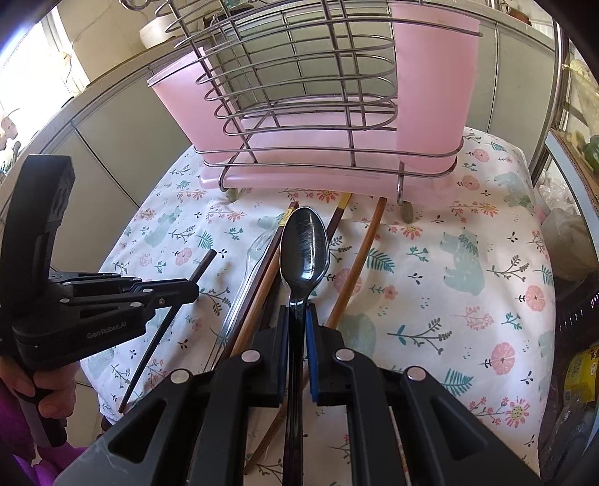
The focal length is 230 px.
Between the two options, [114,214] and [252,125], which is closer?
[252,125]

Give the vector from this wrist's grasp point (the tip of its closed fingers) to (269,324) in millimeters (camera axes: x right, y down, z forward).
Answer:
(-22, 13, 31)

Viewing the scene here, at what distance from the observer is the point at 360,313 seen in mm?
150

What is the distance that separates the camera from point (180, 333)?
17.3 cm

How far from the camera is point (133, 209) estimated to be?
65.1 centimetres

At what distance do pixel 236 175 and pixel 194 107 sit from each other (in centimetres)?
8.5

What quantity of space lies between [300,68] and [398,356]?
1018 mm

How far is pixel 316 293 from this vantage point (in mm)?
167

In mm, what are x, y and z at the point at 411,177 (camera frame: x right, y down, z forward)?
(89, -61, 158)

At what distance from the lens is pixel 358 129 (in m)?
0.142

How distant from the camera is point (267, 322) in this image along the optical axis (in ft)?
0.521

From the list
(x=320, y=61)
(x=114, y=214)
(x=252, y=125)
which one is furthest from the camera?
(x=320, y=61)

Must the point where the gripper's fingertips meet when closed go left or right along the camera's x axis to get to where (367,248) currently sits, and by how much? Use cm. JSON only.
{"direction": "right", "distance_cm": 5.0}

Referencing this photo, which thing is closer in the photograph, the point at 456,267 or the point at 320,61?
the point at 456,267

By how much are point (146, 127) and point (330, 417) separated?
3.038 ft

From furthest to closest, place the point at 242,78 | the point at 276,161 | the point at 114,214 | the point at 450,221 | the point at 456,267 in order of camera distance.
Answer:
the point at 242,78 > the point at 114,214 > the point at 276,161 > the point at 450,221 > the point at 456,267

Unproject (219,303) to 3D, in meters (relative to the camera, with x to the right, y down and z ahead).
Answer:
(-0.065, 0.040, 0.183)

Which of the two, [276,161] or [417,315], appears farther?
[276,161]

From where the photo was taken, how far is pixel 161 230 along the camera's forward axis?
0.257 metres

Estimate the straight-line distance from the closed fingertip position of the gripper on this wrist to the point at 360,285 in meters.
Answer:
0.058

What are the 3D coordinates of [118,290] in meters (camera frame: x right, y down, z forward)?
(-0.144, 0.029, 0.142)

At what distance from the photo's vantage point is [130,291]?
0.136 m

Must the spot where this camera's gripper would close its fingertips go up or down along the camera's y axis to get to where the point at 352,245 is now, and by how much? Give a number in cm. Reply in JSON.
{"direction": "up", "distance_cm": 4.4}

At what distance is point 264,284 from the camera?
166 mm

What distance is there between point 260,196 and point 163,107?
2.577ft

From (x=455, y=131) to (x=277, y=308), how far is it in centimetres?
18.1

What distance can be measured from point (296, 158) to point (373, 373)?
7.27 inches
